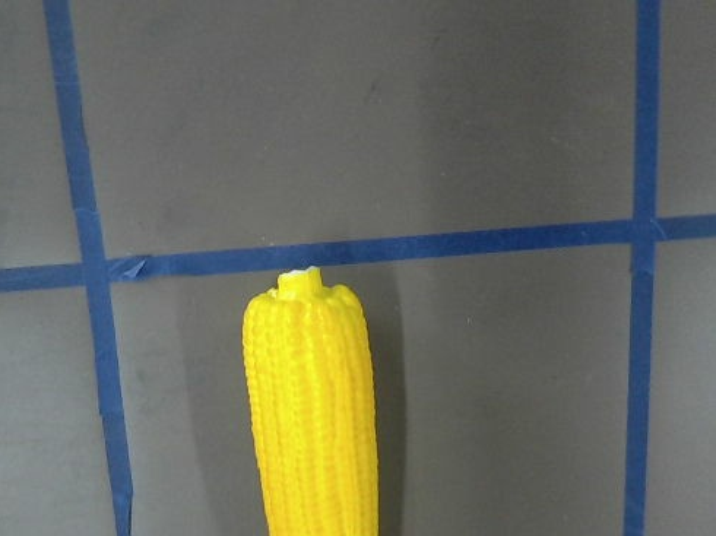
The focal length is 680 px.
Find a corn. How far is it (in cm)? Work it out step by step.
Location: (307, 354)
Endpoints: (261, 486), (376, 472)
Span in pixels = √((376 − 261)² + (486 − 472)²) = 116 px
Real span ≈ 4.7 cm
Depth = focal length × real span ÷ span in pixels = 680 × 4.7 ÷ 116 = 27.6 cm
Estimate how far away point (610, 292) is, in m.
0.296
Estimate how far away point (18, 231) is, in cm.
28.3
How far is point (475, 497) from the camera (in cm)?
31.4
